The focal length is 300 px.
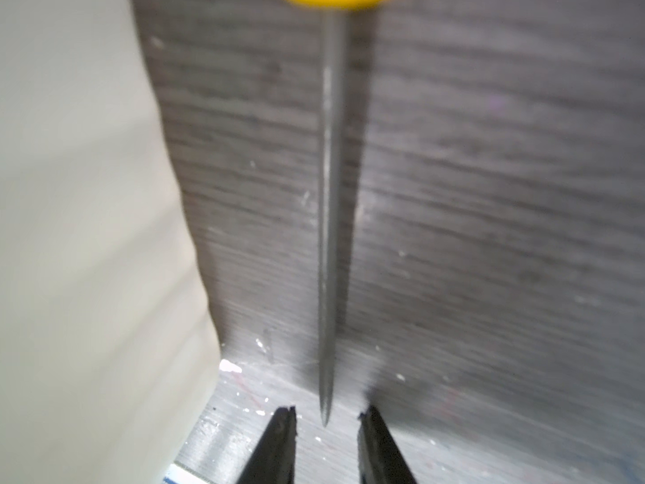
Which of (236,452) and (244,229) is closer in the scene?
(244,229)

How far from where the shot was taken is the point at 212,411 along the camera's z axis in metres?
0.14

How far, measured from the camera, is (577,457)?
0.07 meters

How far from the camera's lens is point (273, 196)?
0.197ft

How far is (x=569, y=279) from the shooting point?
0.05 meters

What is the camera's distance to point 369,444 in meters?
0.07

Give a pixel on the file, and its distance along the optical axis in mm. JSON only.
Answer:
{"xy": [327, 213], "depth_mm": 56}

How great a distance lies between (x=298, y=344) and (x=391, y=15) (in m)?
0.07

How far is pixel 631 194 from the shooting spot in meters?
0.04

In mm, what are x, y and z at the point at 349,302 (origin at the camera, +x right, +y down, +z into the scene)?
(6, 13, 68)

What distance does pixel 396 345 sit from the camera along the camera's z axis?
70 mm

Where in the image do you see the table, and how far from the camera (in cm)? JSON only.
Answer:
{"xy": [569, 213], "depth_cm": 4.1}

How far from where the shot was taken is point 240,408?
0.424 feet

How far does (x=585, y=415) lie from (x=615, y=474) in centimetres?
2.0

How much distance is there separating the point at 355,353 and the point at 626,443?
0.190ft

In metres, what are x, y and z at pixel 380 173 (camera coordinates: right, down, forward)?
(0.010, -0.010, 0.049)

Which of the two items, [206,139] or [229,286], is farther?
[229,286]

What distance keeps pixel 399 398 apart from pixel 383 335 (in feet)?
0.08

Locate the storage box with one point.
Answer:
[36,213]
